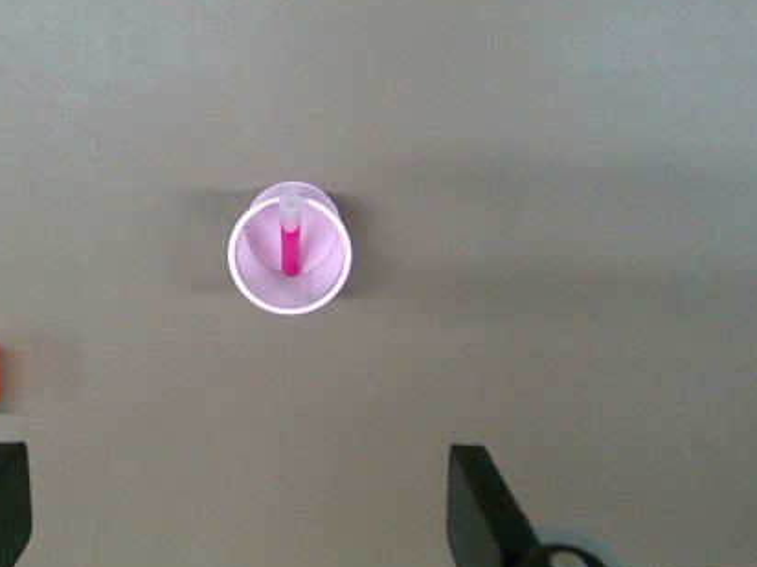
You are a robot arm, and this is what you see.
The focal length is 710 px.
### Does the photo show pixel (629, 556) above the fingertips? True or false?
False.

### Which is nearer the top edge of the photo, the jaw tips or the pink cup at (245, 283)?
The pink cup at (245, 283).

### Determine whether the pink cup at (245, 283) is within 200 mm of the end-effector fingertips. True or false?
False.

